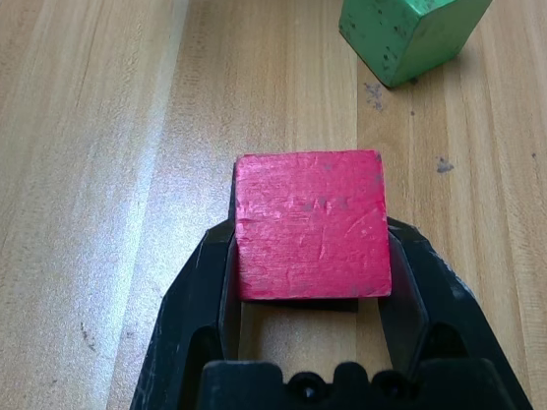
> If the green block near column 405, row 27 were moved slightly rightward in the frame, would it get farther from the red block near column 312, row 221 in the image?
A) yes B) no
A
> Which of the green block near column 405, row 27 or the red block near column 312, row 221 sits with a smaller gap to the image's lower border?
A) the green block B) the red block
B
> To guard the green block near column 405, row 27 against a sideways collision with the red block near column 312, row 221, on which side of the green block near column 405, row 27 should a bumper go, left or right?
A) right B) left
B
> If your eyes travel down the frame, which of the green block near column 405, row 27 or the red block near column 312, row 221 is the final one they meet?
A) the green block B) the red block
B
